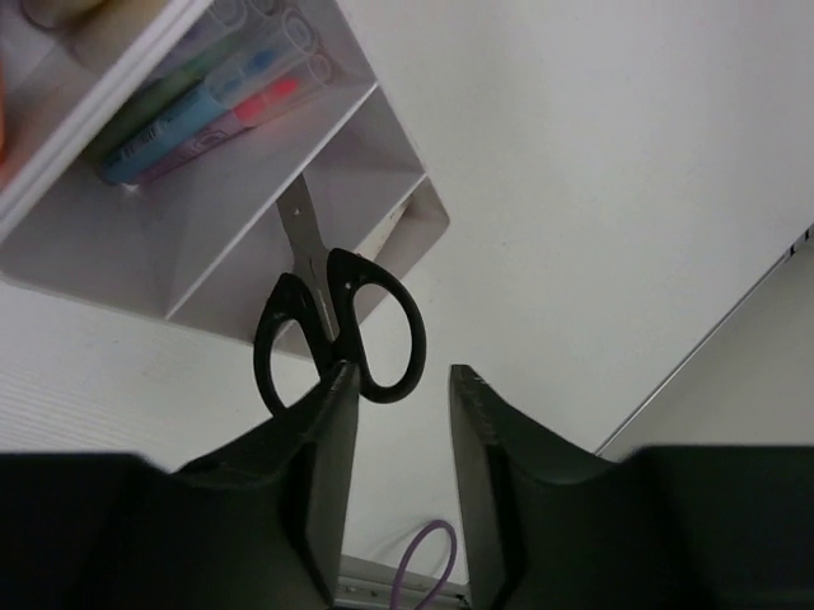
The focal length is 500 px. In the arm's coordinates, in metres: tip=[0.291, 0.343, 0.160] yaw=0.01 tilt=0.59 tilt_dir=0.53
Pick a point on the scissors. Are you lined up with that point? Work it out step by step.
Scissors: at (314, 295)
Spot straight below the gripper: (346, 308)
Offset right in the image ≈ -0.007 m
Offset up in the image ≈ -0.001 m
Image right, in the arm's axes = (cos(yaw), sin(yaw)) = (cos(0.01), sin(0.01)) = (1.000, 0.010)
Image up, in the arm's axes = (-sin(yaw), cos(yaw)) = (-0.010, 1.000)
Move = offset right × image right + offset up × image up = -0.007 × (1.000, 0.010) + (-0.001) × (-0.010, 1.000) = (-0.007, -0.001) m
Target = tip + move = (0.291, 0.343) + (-0.007, -0.001) = (0.284, 0.342) m
Distance to move = √((-0.007)² + (-0.001)²) = 0.007 m
Lined up (within 0.02 m)? 0.007 < 0.02, so yes
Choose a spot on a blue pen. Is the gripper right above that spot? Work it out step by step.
Blue pen: at (284, 43)
Spot straight below the gripper: (346, 308)
Offset right in the image ≈ -0.008 m
Offset up in the image ≈ 0.084 m
Image right, in the arm's axes = (cos(yaw), sin(yaw)) = (cos(0.01), sin(0.01)) = (1.000, 0.010)
Image up, in the arm's axes = (-sin(yaw), cos(yaw)) = (-0.010, 1.000)
Move = offset right × image right + offset up × image up = -0.008 × (1.000, 0.010) + 0.084 × (-0.010, 1.000) = (-0.009, 0.084) m
Target = tip + move = (0.291, 0.343) + (-0.009, 0.084) = (0.282, 0.427) m
Distance to move = √((-0.009)² + 0.084²) = 0.084 m
Lined up (within 0.02 m)? 0.084 ≥ 0.02, so no
